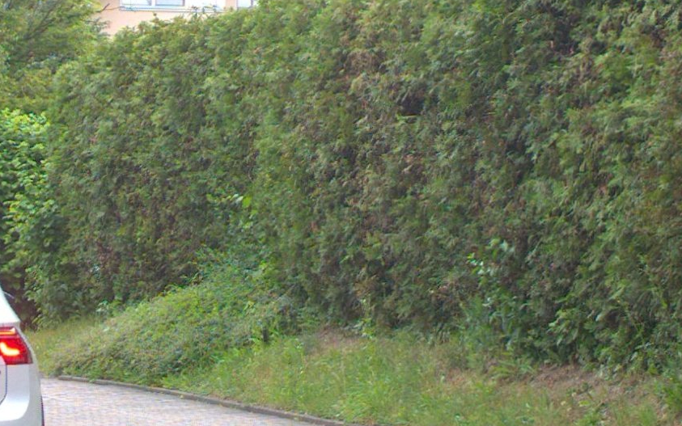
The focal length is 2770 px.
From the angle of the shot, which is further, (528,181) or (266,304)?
(266,304)

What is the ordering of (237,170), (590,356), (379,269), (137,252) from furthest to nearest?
(137,252) → (237,170) → (379,269) → (590,356)

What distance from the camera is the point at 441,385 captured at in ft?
62.9

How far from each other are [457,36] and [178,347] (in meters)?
6.59

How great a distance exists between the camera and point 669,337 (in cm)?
1656

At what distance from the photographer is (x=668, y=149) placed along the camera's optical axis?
15.7 m

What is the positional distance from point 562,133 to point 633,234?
1508mm

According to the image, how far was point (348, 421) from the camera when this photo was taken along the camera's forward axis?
64.9 ft

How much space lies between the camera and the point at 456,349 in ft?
65.7

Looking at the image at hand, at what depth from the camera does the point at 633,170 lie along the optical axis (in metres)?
16.4

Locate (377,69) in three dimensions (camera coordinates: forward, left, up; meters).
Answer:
(21.91, -0.29, 1.13)

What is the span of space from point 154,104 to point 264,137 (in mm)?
3369

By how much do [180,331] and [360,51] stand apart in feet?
13.9

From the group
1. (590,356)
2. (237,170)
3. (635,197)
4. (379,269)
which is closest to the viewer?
(635,197)

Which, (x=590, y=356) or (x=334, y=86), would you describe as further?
(x=334, y=86)

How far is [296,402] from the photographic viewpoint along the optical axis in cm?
2143

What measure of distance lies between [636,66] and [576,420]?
83.1 inches

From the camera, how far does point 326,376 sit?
21.4m

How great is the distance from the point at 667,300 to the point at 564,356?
2177mm

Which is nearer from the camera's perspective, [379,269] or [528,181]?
[528,181]

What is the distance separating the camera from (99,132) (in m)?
31.6

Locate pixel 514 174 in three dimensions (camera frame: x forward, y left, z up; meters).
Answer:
(18.39, -1.14, 0.26)

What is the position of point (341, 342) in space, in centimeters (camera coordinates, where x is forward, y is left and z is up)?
(2264, -1, -105)
